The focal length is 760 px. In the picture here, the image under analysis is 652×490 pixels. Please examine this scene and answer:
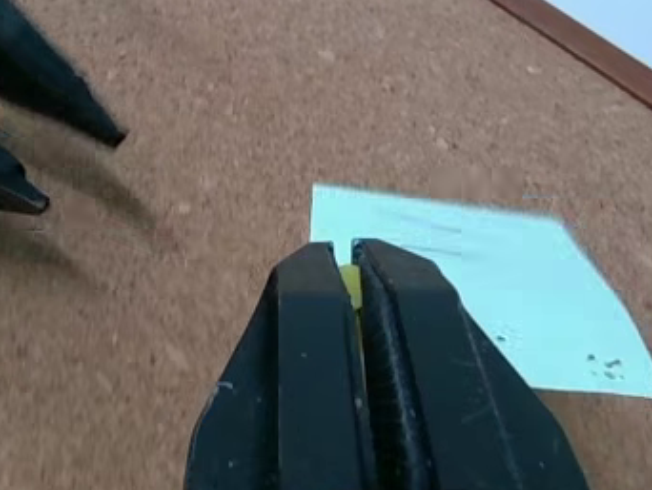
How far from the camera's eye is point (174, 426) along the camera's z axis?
16.4 cm

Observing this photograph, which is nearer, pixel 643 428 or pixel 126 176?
pixel 643 428

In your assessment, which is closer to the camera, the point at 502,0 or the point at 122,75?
the point at 122,75

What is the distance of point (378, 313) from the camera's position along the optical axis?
81 mm

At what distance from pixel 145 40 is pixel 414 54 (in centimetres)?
9.3

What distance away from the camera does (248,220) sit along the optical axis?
203 millimetres

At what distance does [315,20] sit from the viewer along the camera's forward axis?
268 millimetres

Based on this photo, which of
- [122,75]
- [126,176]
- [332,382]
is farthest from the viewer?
[122,75]

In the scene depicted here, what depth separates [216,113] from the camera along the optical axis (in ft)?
0.748

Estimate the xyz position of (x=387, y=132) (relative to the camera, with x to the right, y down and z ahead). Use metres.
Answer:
(0.019, -0.035, 0.234)

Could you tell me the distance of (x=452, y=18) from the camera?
0.927 feet

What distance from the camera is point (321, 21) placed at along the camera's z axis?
268 millimetres

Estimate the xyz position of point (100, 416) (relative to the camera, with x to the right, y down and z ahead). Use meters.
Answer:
(-0.049, 0.037, 0.162)

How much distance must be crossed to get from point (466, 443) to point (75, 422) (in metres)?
0.119

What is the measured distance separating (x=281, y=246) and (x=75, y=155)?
6.5 centimetres

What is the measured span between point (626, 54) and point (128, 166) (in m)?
0.188

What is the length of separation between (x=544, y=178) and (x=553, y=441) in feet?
0.576

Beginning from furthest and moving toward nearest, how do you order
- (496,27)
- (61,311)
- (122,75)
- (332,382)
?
(496,27)
(122,75)
(61,311)
(332,382)

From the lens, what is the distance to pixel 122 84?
23.0 cm

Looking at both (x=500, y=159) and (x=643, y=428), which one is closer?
(x=643, y=428)

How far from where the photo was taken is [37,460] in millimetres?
154

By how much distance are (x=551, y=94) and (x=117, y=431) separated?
183mm

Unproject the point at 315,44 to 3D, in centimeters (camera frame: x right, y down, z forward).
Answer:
(-0.4, -7.0, 25.9)
